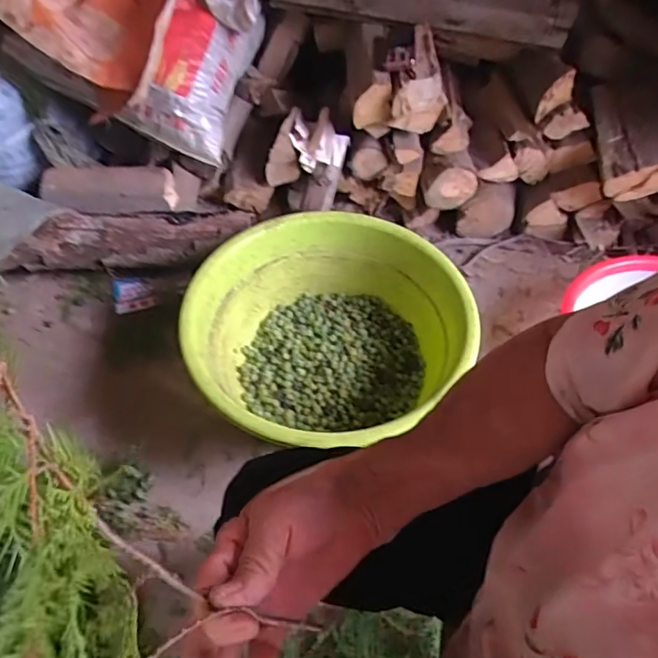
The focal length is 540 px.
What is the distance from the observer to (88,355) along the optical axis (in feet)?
3.339

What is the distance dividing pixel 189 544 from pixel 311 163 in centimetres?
68.2

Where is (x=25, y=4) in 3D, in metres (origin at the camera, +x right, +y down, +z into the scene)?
(-0.502, -0.537, 0.895)

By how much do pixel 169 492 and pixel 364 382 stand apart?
1.200 feet

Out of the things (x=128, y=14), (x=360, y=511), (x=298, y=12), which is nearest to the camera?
(x=360, y=511)

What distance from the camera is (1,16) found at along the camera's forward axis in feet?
2.911

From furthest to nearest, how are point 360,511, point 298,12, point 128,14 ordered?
point 298,12, point 128,14, point 360,511

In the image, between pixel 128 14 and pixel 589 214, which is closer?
pixel 128 14

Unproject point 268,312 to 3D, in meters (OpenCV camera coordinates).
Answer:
(-0.116, -0.032, 1.050)

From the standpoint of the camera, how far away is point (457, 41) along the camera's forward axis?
0.993 meters

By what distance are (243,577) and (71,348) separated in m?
0.871

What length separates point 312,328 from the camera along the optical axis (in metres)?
1.024

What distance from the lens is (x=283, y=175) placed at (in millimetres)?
1063

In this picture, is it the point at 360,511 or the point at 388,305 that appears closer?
the point at 360,511

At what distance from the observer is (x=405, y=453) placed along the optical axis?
1.127 ft

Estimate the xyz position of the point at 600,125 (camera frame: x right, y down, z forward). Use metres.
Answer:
(0.488, -0.366, 0.974)

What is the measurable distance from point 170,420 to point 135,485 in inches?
4.83

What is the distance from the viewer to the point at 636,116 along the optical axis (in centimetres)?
97.4

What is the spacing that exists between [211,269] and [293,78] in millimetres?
537

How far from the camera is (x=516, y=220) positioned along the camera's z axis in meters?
1.115

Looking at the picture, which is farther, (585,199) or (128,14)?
(585,199)

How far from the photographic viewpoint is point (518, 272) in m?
1.110

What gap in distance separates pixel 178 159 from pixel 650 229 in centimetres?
98.4
